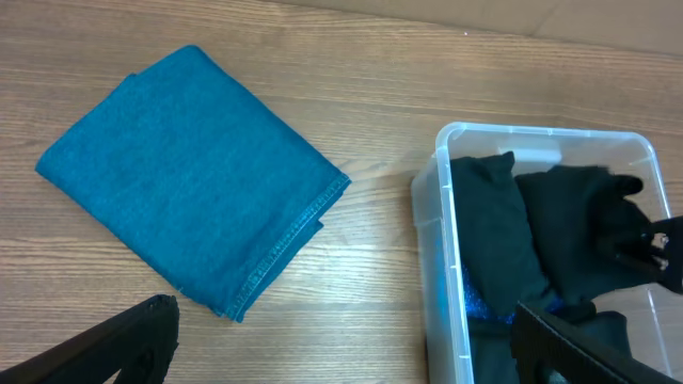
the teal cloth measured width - 0.280 metres
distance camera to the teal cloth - 0.394 metres
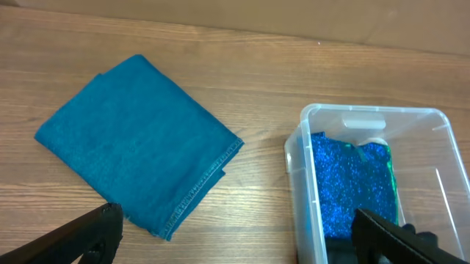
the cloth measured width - 0.280 metres
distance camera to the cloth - 0.394 metres
